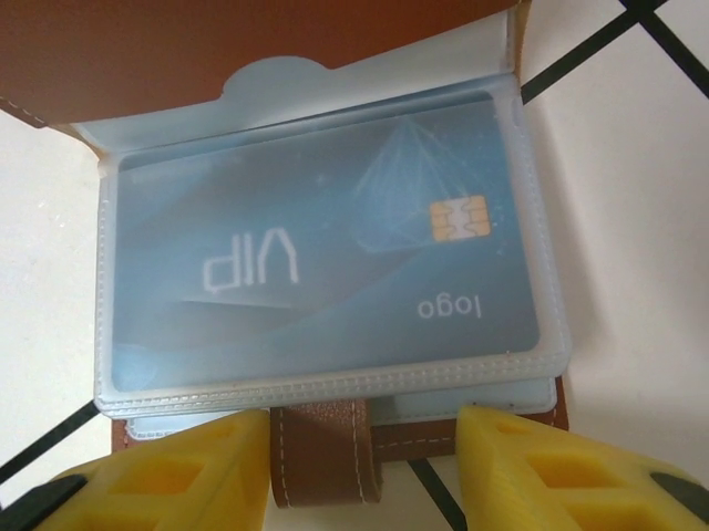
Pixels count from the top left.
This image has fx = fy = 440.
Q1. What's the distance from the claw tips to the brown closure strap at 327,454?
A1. ~10mm

